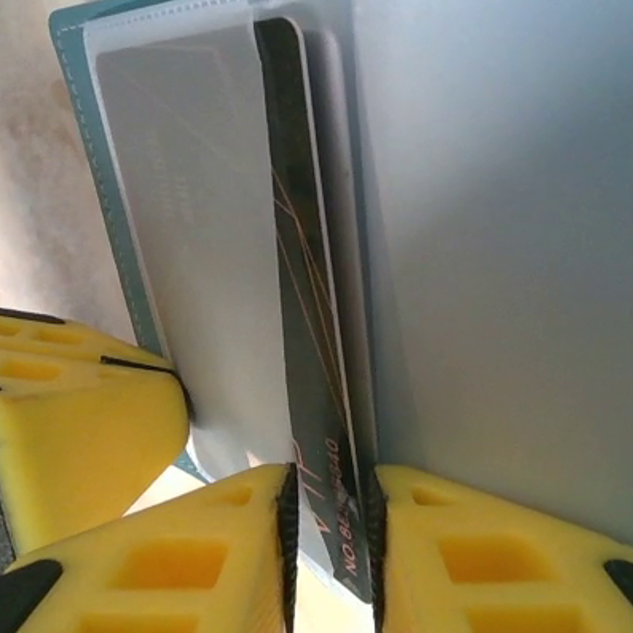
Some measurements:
Input: Which side, left or right, should the arm veer to avoid clipping the holder @ column 585, row 187?
Output: left
Input: Would the NumPy slice img[:, :img.shape[1] // 2] include the part of the holder @ column 585, row 187?
Output: no
